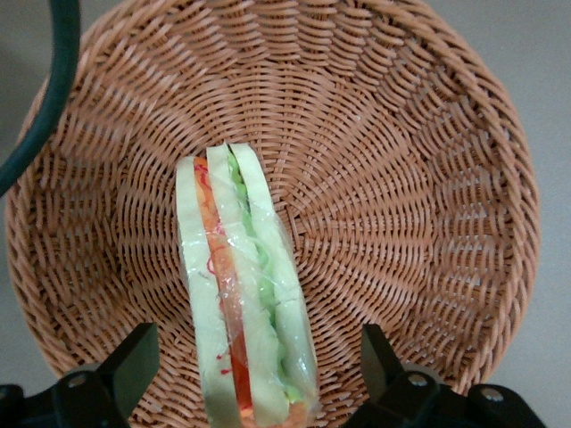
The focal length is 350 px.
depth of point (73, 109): 18.9 centimetres
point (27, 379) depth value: 25.8 centimetres
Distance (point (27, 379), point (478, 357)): 31.2 centimetres
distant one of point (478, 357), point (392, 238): Point (392, 238)
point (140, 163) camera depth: 22.7 centimetres
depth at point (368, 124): 22.0 centimetres
